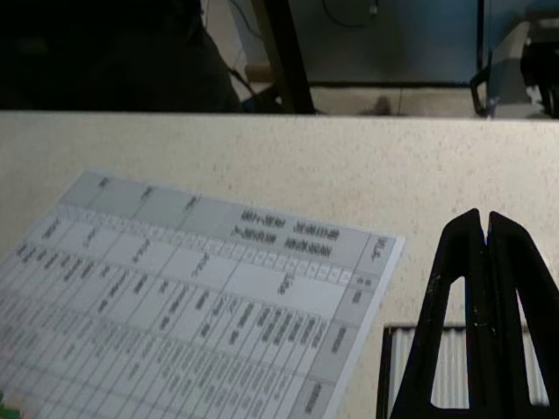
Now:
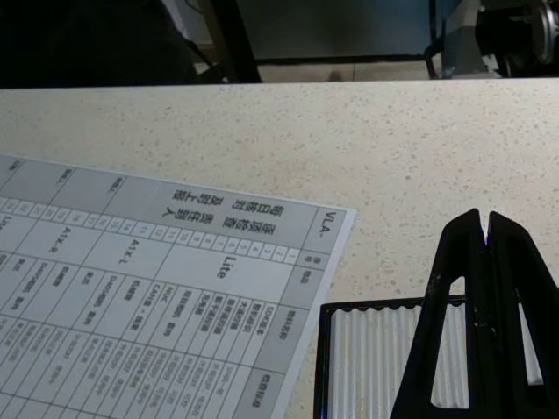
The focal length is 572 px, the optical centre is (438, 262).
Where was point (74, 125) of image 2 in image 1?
[155, 148]
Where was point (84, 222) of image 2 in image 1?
[162, 236]
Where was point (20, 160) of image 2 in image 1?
[108, 178]
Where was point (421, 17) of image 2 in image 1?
[469, 46]
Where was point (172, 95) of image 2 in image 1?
[243, 124]
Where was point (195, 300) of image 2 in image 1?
[257, 312]
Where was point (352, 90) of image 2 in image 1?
[405, 126]
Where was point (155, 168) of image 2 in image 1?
[226, 190]
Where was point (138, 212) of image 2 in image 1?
[209, 230]
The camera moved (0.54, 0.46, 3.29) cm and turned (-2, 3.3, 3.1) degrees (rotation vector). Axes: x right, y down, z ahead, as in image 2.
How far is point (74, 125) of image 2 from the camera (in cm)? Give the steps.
In image 1: (155, 148)
Lens distortion: too large to triangulate
Depth: about 44.2 cm
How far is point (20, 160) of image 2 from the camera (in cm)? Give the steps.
In image 1: (108, 178)
Lens distortion: too large to triangulate
Depth: about 42.0 cm
